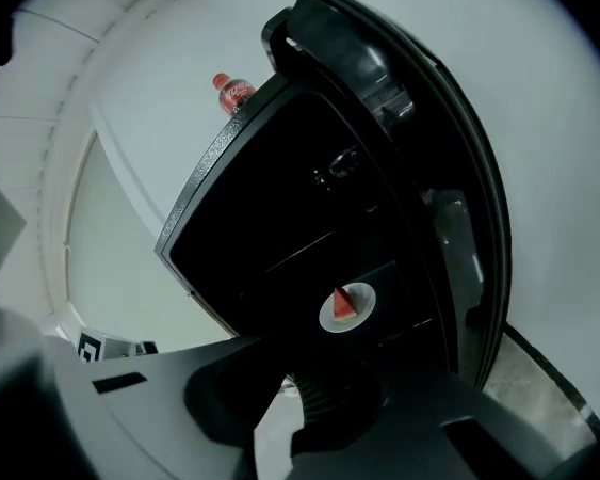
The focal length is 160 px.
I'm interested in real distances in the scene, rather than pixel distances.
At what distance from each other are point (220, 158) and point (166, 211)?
2.227 ft

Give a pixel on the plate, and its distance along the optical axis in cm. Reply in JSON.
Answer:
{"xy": [361, 300], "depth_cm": 35.0}

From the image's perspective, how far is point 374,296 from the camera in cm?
34.2

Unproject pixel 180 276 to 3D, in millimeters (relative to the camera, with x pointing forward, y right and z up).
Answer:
(253, -223, -66)

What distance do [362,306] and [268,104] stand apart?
0.39 metres

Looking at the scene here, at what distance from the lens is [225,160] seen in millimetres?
166

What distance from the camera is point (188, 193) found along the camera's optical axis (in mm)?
188

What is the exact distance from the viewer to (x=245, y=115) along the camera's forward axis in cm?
14.3

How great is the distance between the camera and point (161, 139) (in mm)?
503

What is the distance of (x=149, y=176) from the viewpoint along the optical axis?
56.1 cm

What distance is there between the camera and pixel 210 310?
0.879 ft

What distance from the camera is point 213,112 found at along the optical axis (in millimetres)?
457

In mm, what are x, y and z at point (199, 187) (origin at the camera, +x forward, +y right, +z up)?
(182, -127, 70)

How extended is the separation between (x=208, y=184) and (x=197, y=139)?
20.38 inches
